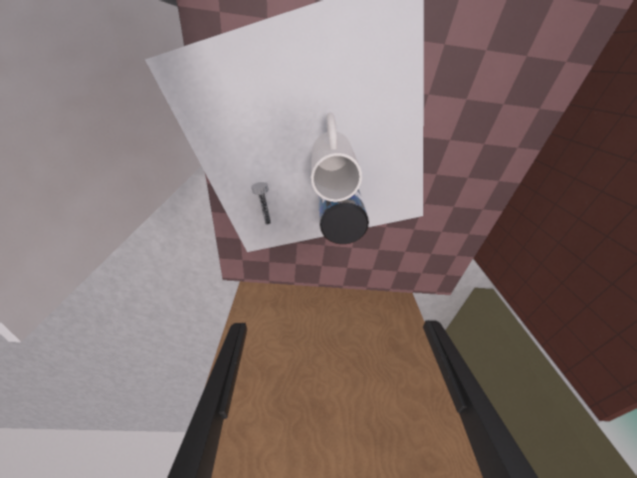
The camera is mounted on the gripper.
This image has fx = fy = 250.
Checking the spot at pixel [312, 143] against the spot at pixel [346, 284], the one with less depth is the spot at pixel [312, 143].
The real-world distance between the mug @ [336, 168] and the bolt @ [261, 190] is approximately 13.4 centimetres.
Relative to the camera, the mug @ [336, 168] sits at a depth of 43.0 centimetres.
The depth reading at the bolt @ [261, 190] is 42.7 centimetres.
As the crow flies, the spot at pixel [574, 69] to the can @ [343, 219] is 38.7 centimetres.
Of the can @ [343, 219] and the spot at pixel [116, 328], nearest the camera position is the can @ [343, 219].
